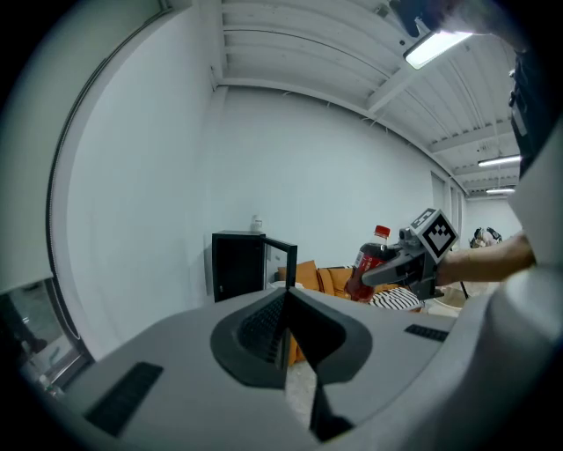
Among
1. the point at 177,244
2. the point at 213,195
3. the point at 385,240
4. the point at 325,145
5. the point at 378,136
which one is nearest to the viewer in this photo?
the point at 385,240

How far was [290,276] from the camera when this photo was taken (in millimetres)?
597

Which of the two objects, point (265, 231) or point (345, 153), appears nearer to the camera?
point (265, 231)

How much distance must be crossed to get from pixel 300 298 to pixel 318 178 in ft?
4.867

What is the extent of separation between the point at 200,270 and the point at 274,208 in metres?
0.958

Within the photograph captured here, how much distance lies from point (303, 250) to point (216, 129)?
1620 mm

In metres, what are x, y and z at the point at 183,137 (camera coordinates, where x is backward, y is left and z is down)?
(-0.835, 0.827, -0.716)

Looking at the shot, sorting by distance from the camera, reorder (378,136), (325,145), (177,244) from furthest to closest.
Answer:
(378,136), (325,145), (177,244)

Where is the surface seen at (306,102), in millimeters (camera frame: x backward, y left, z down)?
(-1379, -311, -1603)

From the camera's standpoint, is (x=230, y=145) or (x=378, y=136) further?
(x=378, y=136)

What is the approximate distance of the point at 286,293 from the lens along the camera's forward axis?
0.329 ft

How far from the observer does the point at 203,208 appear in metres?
1.142

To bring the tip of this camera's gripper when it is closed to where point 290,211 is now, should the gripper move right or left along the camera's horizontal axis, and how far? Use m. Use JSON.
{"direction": "right", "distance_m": 0.072}

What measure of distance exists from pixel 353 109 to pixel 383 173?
1.016 m

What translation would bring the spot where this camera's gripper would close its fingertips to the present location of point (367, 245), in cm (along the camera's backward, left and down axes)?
(-11.5, -15.1, -1.3)

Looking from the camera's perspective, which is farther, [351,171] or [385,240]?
[351,171]

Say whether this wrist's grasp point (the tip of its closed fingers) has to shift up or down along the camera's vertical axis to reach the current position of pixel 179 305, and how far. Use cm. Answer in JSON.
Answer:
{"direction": "down", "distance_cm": 63.6}

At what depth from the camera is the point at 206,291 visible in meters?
1.135

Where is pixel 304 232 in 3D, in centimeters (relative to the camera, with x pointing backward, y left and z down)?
(-139.0, -23.1, 9.6)

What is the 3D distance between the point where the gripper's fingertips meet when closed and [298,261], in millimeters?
1326

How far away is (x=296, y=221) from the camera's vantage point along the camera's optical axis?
53.90 inches

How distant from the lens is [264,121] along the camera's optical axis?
4.224 feet

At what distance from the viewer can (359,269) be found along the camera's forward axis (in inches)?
8.57

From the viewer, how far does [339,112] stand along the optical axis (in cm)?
147.5

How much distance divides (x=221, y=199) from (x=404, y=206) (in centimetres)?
263.3

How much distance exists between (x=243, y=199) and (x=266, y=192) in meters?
0.247

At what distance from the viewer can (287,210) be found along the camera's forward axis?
1349mm
